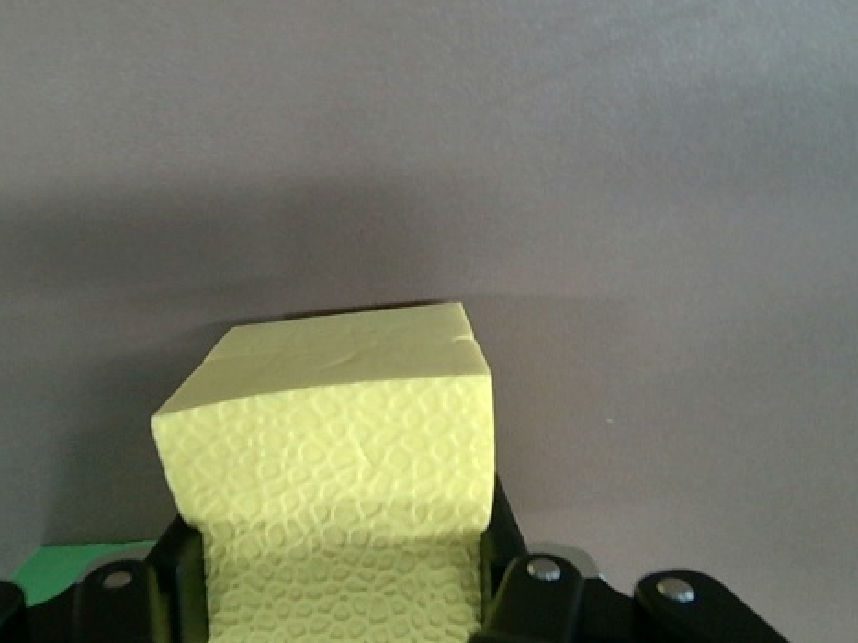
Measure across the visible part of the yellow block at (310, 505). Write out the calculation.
Physical size ≈ 5.8 cm
Edge pixels: (185, 517), (492, 489)
Size in pixels = √((492 - 185)² + (517 - 489)²) = 308 px
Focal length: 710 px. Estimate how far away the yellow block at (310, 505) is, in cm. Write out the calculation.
Distance from the camera = focal length × physical size / size in pixels = 710 × 5.8 / 308 = 13.4 cm
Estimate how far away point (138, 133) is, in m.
0.194
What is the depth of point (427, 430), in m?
0.129
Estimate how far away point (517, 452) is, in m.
0.203
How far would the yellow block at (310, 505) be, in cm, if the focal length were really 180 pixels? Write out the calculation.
Distance from the camera = focal length × physical size / size in pixels = 180 × 5.8 / 308 = 3.4 cm
